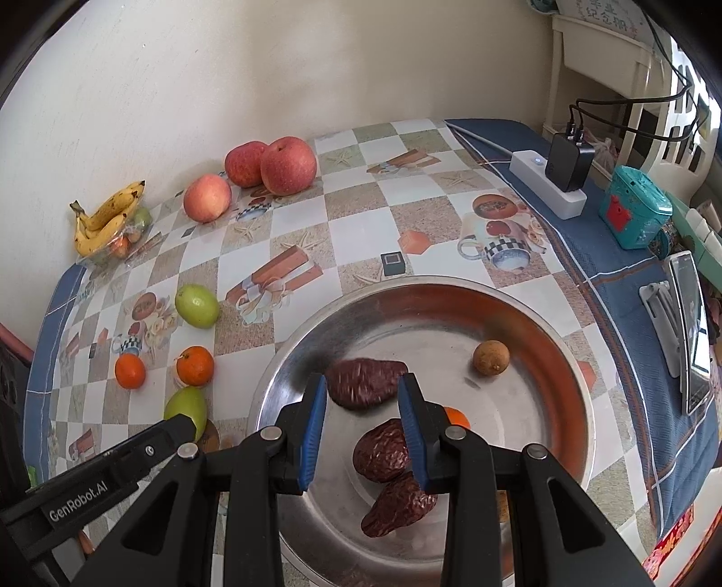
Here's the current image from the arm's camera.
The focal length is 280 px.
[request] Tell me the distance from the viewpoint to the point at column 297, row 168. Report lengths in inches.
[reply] approximately 11.9 in
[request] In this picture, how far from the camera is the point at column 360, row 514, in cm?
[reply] approximately 15.3 cm
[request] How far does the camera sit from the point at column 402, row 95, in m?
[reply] approximately 0.371 m
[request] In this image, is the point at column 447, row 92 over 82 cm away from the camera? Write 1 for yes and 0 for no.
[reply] 0
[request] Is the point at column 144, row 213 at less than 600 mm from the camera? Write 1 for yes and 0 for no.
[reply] 1
